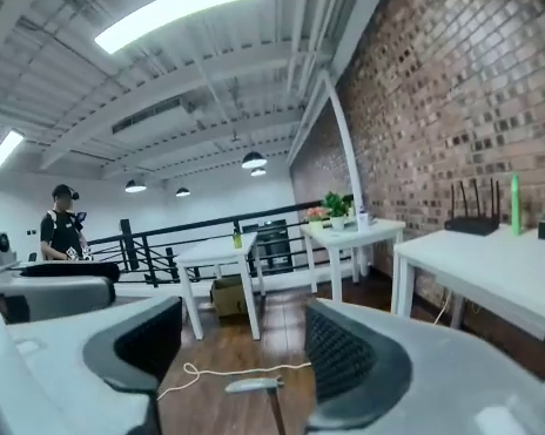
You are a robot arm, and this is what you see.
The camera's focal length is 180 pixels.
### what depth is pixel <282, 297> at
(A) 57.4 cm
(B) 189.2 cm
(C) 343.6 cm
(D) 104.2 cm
(B) 189.2 cm

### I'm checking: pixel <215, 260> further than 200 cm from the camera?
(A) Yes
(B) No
(B) No

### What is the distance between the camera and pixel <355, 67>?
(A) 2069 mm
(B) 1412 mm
(B) 1412 mm

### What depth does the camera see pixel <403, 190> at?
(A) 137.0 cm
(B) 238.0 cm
(A) 137.0 cm

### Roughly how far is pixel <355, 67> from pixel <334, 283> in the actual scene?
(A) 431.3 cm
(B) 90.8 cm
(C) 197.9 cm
(C) 197.9 cm

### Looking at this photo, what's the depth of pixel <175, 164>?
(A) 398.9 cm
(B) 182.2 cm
(A) 398.9 cm

